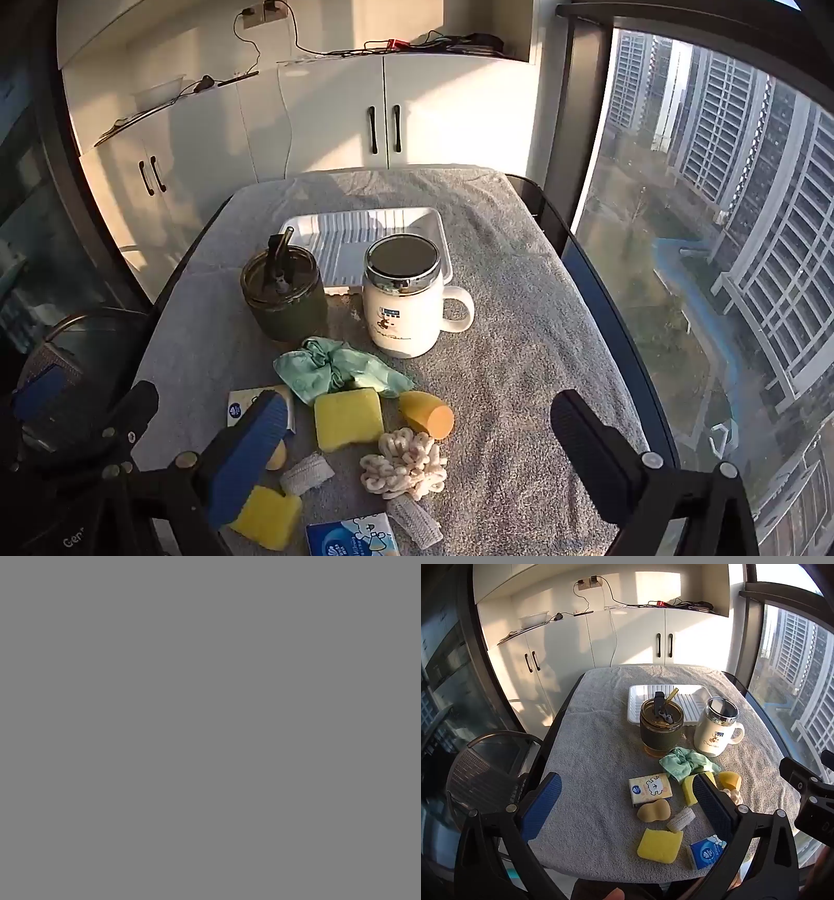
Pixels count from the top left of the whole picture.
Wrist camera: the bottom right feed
[request] Give the depth of the spot at pixel (663, 726) relative to the camera. Round it. Reply in plain English.
[reply] Maybe 28 cm.
[request] Find the real distance, not the image one, between the tan peanut-shaped sponge at (654, 809) and the table at (586, 745). Round it. Reply in plain English.
[reply] The distance is about 24 cm.
[request] Let me know the depth of the table at (586, 745). Round it. Reply in plain English.
[reply] About 40 cm.
[request] If I'm looking through this camera, how far away is the tan peanut-shaped sponge at (654, 809)? Round it. Reply in plain English.
[reply] 25 cm from the camera.
[request] Estimate the distance between the camera and the spot at pixel (701, 610). Round it. Reply in plain English.
[reply] Roughly 65 cm.
[request] What's the distance to the spot at pixel (728, 838) from the camera position? Round it. Reply in plain English.
[reply] I'd estimate 5 cm.
[request] the spot at pixel (636, 718) or the spot at pixel (710, 761) nearer to camera
Reply in plain English.
[reply] The spot at pixel (710, 761) is the nearer one.
[request] Can you tell how far the spot at pixel (726, 779) is from the camera? Round it. Reply in plain English.
[reply] The depth is 27 cm.
